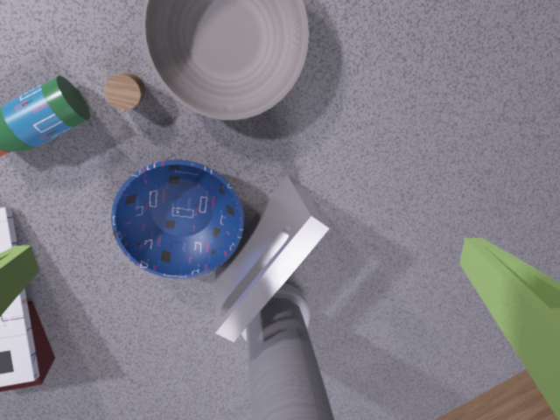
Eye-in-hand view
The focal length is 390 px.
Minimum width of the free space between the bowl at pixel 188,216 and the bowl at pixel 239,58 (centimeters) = 4.5 centimetres
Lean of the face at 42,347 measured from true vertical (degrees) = 0 deg
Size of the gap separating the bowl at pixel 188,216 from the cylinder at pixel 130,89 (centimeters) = 5.3 centimetres
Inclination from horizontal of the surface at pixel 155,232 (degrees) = 39 deg
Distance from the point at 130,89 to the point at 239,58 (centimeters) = 10.6 centimetres
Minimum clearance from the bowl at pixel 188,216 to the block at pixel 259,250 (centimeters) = 0.7 centimetres
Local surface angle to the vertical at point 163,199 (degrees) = 90 deg
